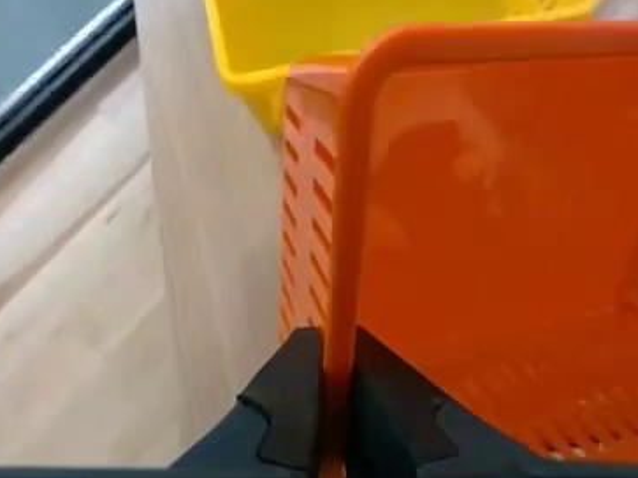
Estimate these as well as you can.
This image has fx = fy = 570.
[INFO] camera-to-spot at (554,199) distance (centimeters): 19
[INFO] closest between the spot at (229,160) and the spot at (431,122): spot at (431,122)
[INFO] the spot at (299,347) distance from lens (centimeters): 9
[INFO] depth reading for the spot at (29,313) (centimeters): 40
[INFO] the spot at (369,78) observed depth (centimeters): 8
